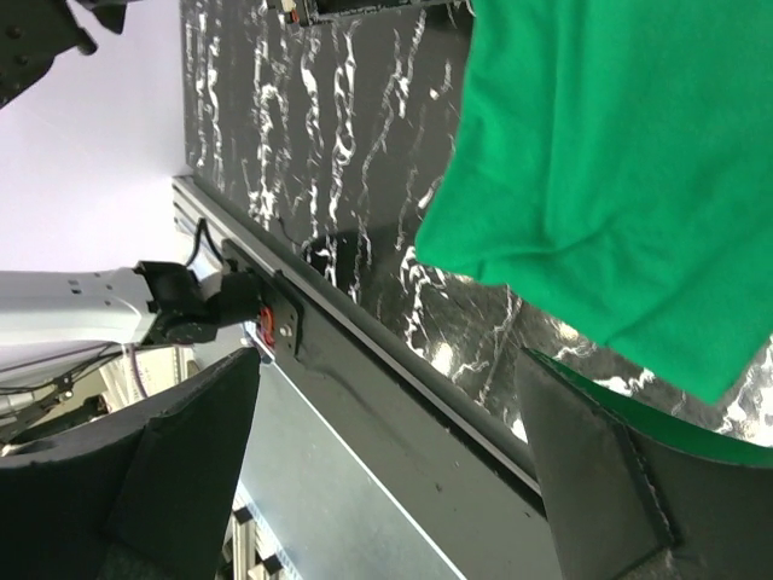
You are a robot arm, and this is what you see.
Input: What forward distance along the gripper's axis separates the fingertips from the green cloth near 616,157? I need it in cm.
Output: ~11.1 centimetres.
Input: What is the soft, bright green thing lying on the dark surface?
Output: A piece of cloth.
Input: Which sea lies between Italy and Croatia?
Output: The Adriatic Sea lies between Italy and Croatia.
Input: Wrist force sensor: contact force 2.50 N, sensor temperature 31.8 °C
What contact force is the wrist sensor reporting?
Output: The wrist sensor reports a contact force of 2.50 N.
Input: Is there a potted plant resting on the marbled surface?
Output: No, there isn't.
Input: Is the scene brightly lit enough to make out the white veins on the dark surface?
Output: Yes, they show clearly.
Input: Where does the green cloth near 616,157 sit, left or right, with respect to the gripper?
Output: Right.
